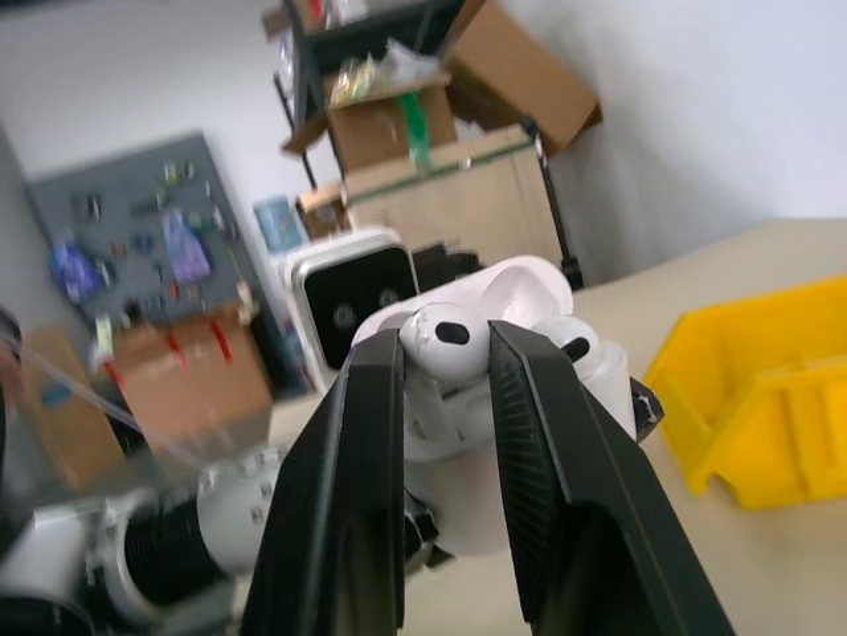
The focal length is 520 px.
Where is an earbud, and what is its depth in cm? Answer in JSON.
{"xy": [445, 338], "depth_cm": 9.4}
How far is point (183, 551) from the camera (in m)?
0.253
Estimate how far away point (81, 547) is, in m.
0.261
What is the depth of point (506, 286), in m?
0.154
